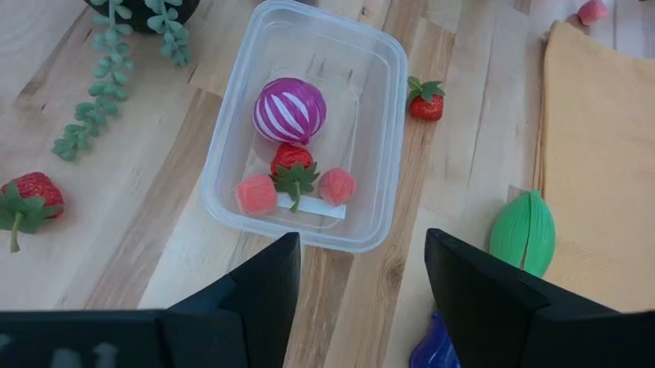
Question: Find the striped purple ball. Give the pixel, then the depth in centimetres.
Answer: [290, 110], 22.2 cm

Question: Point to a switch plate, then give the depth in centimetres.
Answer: Not in the image.

